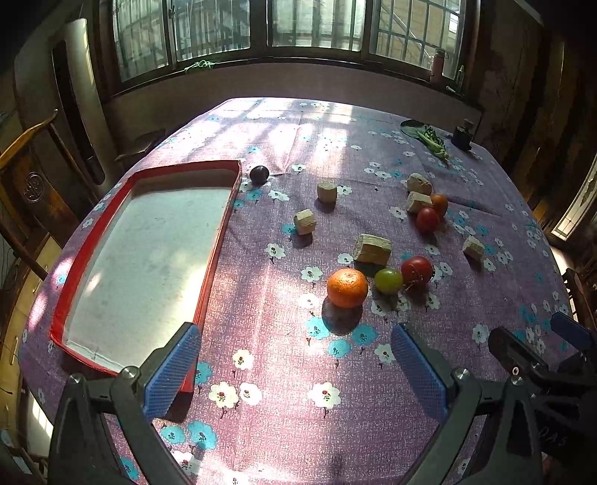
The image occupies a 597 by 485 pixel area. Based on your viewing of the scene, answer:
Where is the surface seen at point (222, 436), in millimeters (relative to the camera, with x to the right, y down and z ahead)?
(-57, 141, 133)

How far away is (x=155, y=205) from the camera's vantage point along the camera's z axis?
291 mm

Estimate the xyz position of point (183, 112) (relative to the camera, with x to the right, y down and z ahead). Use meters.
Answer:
(-0.755, -0.976, 1.192)

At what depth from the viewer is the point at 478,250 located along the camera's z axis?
22.7cm

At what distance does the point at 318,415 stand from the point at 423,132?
2.027 ft

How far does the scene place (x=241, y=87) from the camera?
105.1 centimetres

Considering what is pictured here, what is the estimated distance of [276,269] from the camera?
0.23 m

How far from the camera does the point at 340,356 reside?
0.18m

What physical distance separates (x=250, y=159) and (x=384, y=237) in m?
0.25

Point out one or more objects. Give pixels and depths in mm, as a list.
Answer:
- dark plum (259, 174): 307 mm
- red tomato (416, 270): 203 mm
- red-rimmed tray (220, 238): 234 mm
- green tomato (388, 280): 202 mm

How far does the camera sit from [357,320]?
0.646 ft

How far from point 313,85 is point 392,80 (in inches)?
17.51

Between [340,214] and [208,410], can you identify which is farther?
[340,214]

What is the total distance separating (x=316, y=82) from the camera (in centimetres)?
99.1

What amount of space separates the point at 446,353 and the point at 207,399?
0.723 feet

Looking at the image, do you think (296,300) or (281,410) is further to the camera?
(296,300)

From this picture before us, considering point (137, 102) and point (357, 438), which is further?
point (137, 102)

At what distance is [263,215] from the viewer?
0.903 feet
